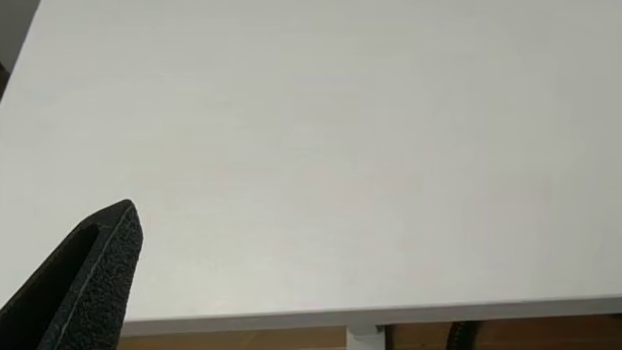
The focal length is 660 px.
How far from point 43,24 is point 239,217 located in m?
0.221

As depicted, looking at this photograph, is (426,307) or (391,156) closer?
(426,307)

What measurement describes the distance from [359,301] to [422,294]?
29 millimetres

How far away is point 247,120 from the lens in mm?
365

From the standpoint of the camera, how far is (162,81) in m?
0.397

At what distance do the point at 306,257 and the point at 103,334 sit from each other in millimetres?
208

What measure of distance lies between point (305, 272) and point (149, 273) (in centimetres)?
8.0

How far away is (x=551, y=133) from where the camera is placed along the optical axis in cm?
31.6

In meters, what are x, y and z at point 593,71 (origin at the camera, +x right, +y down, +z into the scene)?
(0.144, -0.053, 0.331)

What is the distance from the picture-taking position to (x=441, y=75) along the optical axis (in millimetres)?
352

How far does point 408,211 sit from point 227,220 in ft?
0.299

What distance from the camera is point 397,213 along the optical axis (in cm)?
31.0

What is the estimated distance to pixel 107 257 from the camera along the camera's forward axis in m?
0.108

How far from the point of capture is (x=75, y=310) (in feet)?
0.307

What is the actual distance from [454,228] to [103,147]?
0.667 ft

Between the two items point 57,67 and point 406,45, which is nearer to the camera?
point 406,45

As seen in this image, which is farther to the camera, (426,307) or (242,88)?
(242,88)

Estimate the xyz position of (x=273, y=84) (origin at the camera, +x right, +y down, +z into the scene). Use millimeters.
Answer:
(-21, -50, 376)

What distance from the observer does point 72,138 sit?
389mm

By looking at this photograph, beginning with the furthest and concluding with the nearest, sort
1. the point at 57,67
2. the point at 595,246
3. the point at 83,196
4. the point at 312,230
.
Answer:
1. the point at 57,67
2. the point at 83,196
3. the point at 312,230
4. the point at 595,246

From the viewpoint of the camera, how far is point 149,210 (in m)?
0.346

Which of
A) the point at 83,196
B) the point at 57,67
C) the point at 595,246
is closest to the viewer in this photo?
the point at 595,246

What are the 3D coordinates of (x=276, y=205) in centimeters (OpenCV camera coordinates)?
(-1.7, 1.6, 32.9)
